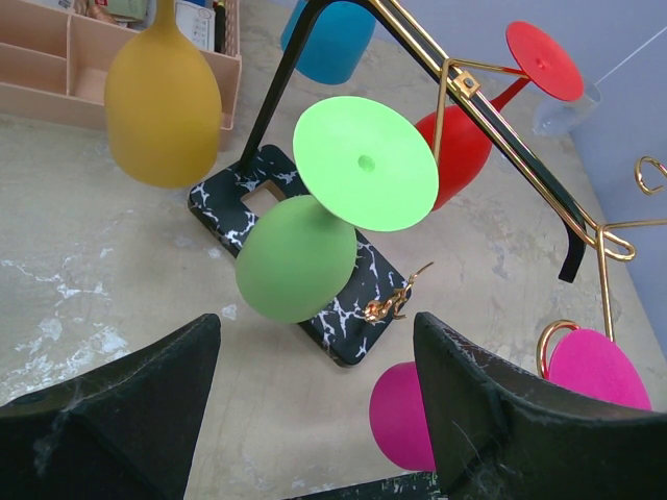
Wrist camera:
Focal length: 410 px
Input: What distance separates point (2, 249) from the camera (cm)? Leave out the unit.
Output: 35.7
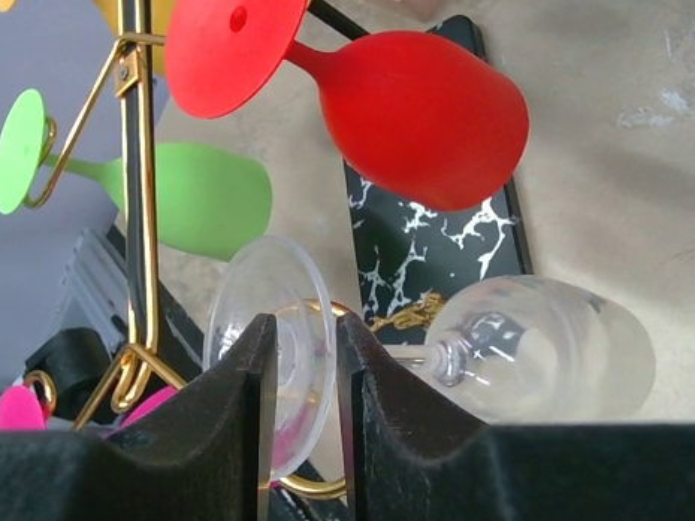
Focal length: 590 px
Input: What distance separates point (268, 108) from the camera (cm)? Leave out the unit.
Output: 63.3
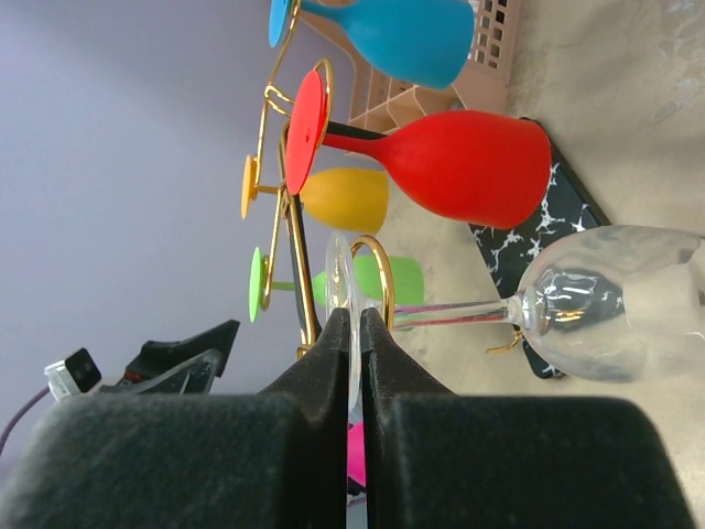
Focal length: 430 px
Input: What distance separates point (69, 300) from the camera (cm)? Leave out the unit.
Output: 69.5
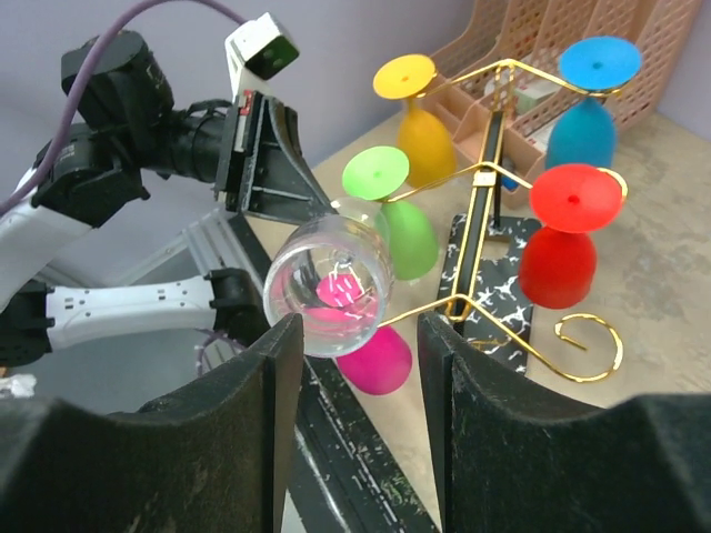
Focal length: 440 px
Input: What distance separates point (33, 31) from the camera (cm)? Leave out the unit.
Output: 53.7
